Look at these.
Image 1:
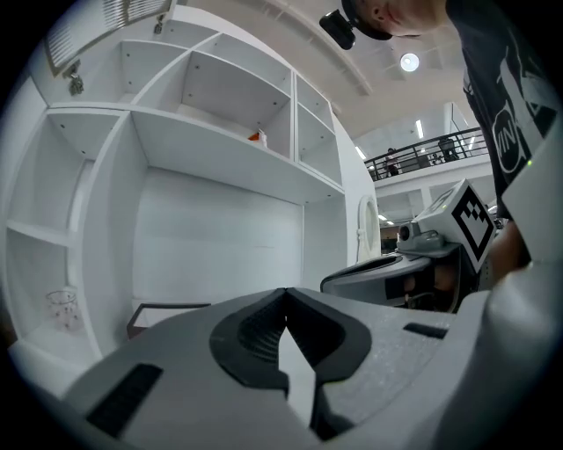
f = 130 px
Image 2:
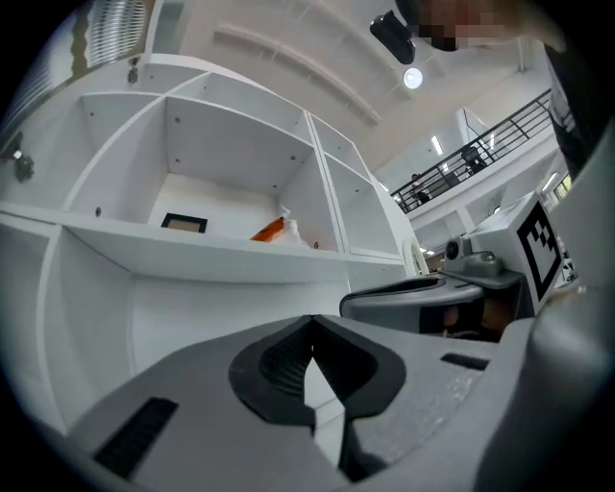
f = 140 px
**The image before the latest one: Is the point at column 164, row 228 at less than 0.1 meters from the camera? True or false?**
false

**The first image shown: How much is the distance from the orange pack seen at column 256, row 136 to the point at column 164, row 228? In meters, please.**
approximately 0.390 meters

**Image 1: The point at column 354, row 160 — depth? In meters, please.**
approximately 1.412 meters

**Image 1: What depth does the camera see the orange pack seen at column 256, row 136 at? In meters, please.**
approximately 0.318 meters

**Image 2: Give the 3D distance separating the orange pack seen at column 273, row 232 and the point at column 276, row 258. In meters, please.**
approximately 0.058 meters

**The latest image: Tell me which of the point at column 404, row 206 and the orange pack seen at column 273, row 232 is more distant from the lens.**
the point at column 404, row 206

